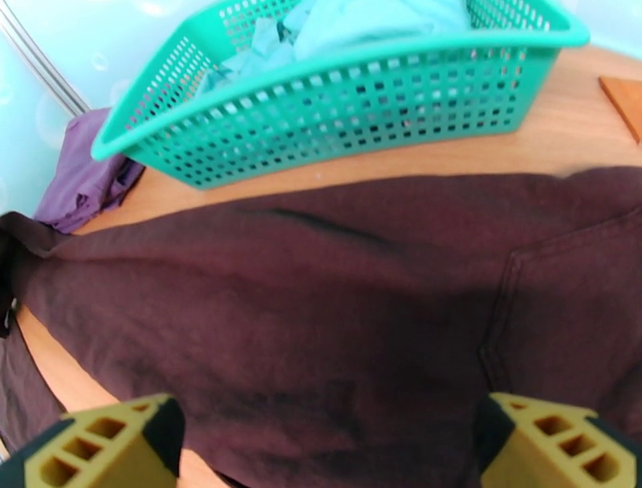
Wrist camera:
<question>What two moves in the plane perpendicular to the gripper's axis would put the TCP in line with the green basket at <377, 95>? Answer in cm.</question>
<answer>Move 2.5 cm right and 8.3 cm up.</answer>
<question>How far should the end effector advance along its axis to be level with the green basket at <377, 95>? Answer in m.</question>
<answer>0.139 m along the approach axis.</answer>
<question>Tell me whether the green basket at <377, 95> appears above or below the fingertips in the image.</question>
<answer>The green basket at <377, 95> appears above the fingertips in the image.</answer>
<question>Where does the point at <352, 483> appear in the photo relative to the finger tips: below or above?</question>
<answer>The point at <352, 483> appears below the finger tips in the photo.</answer>
